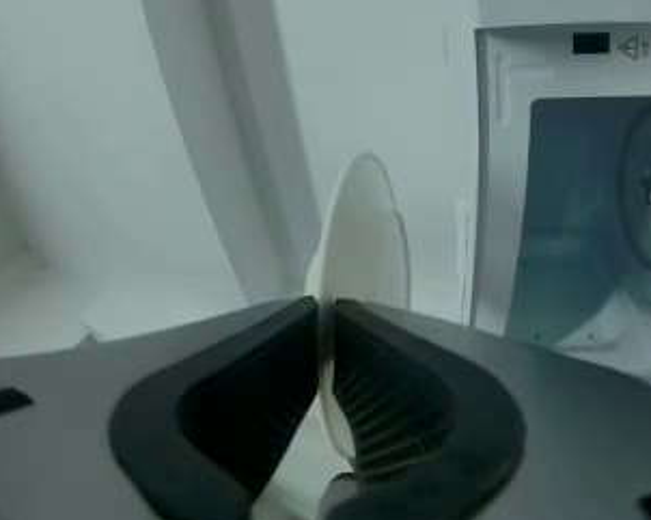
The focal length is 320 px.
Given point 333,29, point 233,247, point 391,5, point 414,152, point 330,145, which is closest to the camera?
point 391,5

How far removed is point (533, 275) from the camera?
0.43 metres

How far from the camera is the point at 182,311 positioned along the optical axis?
3.072ft

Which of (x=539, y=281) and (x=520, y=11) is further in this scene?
(x=539, y=281)

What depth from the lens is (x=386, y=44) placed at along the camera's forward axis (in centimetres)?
43.1

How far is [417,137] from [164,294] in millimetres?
836

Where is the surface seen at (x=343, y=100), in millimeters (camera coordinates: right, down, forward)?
(32, -279, 526)

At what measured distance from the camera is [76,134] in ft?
2.14

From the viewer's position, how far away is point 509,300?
26.3 cm

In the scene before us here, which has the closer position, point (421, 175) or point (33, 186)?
point (421, 175)

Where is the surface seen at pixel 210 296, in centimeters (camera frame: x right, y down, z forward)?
(-29.1, 10.2, 84.2)

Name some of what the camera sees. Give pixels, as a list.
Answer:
- plate [358,225]

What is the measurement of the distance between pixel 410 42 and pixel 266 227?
55.6 cm

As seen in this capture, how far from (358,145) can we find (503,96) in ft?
1.44

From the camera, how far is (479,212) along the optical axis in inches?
8.53

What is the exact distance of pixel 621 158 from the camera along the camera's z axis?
338 millimetres

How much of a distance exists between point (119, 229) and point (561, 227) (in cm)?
101.2

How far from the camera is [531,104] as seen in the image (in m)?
0.16
